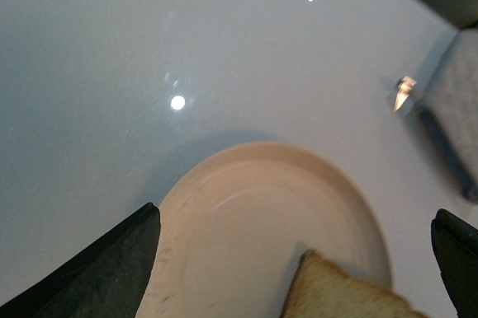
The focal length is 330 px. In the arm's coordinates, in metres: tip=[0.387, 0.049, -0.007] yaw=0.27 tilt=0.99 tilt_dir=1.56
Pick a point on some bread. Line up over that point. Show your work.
Bread: at (347, 311)
Going straight down, the gripper lands at: (180, 259)
Offset right in the image ~ 0.126 m
Offset up in the image ~ -0.036 m
Image right, in the arm's axes = (cos(yaw), sin(yaw)) = (cos(0.27), sin(0.27)) = (0.964, 0.267)
Image up, in the arm's axes = (-sin(yaw), cos(yaw)) = (-0.267, 0.964)
Move = offset right * image right + offset up * image up = 0.126 * (0.964, 0.267) + (-0.036) * (-0.267, 0.964) = (0.131, -0.001) m
Target = tip + move = (0.387, 0.049) + (0.131, -0.001) = (0.518, 0.048) m
Length of the move = sqrt(0.131**2 + (-0.001)**2) = 0.131 m
Lined up already (within 0.02 m)? 0.131 >= 0.02, so no
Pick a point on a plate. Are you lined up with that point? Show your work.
Plate: at (248, 226)
Going straight down, the gripper lands at: (180, 259)
Offset right in the image ~ 0.057 m
Offset up in the image ~ 0.030 m
Image right, in the arm's axes = (cos(yaw), sin(yaw)) = (cos(0.27), sin(0.27)) = (0.964, 0.267)
Image up, in the arm's axes = (-sin(yaw), cos(yaw)) = (-0.267, 0.964)
Move = offset right * image right + offset up * image up = 0.057 * (0.964, 0.267) + 0.030 * (-0.267, 0.964) = (0.047, 0.044) m
Target = tip + move = (0.387, 0.049) + (0.047, 0.044) = (0.434, 0.093) m
Length of the move = sqrt(0.047**2 + 0.044**2) = 0.064 m
Lined up (within 0.02 m)? 0.064 >= 0.02, so no
